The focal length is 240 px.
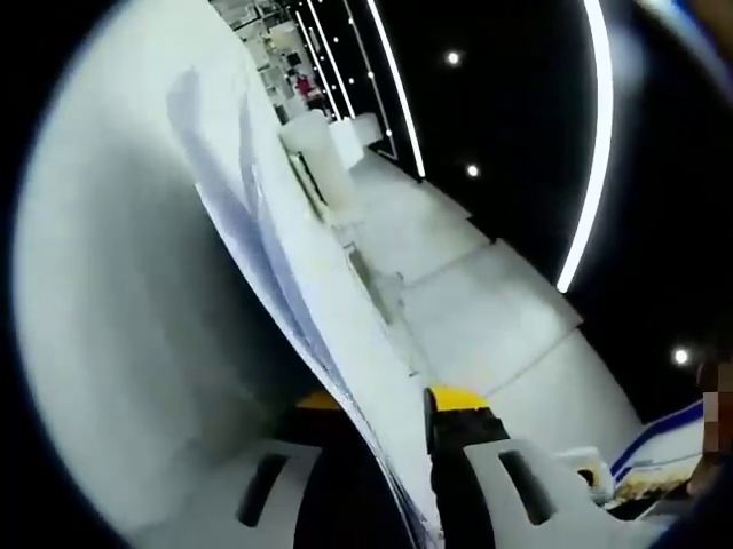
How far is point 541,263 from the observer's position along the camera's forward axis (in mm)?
2811

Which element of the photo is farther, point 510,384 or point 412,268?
point 412,268

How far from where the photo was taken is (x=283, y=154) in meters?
0.53

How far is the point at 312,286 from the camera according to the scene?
29.1 centimetres

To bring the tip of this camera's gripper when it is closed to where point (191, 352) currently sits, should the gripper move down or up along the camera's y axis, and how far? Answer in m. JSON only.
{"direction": "up", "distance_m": 0.022}

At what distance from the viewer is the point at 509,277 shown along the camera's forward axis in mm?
2843

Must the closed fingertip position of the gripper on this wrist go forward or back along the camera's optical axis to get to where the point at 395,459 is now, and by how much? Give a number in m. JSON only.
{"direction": "forward", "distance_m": 0.094}

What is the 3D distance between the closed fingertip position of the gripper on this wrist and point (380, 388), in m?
0.29

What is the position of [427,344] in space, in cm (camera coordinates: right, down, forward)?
(44.4, 76.4, 254.6)

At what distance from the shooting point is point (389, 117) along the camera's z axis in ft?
15.15

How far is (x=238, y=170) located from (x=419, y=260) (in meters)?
3.26

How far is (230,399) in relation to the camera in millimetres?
71

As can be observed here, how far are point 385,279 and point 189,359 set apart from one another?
2.68 m

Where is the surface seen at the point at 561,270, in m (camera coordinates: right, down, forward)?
(1.858, -0.048, 2.087)

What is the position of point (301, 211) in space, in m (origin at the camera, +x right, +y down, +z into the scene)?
(-0.180, -0.135, 0.475)

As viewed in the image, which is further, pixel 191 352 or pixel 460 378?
pixel 460 378

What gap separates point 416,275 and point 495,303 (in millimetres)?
1110

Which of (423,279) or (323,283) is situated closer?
(323,283)

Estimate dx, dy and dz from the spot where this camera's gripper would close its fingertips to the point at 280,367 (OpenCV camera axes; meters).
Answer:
(-0.060, 0.004, 0.000)

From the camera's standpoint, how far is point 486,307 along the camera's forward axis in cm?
265.9

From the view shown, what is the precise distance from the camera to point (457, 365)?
2.30 meters

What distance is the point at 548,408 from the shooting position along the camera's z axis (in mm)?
1677

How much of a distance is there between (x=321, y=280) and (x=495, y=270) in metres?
3.02

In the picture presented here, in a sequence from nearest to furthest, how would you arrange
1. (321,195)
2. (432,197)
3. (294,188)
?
1. (294,188)
2. (321,195)
3. (432,197)

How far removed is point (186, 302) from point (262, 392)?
0.183 feet

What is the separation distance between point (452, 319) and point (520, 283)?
1028 millimetres

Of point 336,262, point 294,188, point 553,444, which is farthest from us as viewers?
point 553,444
